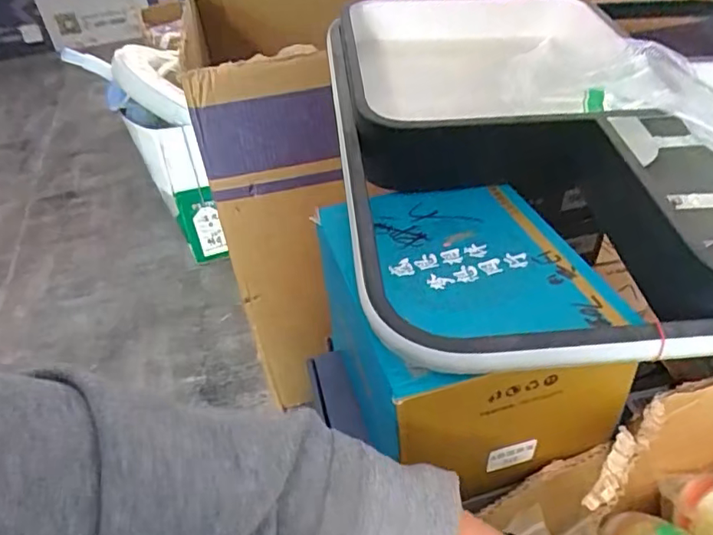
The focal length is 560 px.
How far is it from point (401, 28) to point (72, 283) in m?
1.315

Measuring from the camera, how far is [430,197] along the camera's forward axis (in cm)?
46.9

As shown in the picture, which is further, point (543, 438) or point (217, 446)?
point (543, 438)

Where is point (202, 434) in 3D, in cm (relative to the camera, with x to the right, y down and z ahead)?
(-6.6, 7.1, 24.0)

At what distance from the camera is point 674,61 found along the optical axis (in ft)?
1.604

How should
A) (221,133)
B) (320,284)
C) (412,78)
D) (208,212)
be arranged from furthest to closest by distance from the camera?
(208,212) → (320,284) → (221,133) → (412,78)

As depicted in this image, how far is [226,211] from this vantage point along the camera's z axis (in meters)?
0.852

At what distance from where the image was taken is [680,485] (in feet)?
1.601

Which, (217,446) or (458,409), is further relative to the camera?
(458,409)

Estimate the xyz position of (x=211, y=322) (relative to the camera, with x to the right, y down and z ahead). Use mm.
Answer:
(-354, 133, 1371)

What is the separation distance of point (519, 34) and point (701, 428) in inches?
19.55

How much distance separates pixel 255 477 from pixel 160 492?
0.038 metres

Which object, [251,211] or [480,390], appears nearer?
[480,390]

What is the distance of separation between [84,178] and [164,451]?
263.3 centimetres

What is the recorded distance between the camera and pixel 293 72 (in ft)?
2.442

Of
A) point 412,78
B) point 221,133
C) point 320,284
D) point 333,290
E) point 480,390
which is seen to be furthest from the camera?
point 320,284

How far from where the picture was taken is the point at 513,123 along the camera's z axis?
0.443 meters

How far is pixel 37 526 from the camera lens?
0.189 metres

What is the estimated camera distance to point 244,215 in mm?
848

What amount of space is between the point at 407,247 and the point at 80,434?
0.870 ft

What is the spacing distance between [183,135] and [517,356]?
4.307 feet

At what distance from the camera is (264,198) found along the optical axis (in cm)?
82.3

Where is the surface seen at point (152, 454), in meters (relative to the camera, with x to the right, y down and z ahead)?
(-0.079, 0.072, 0.218)
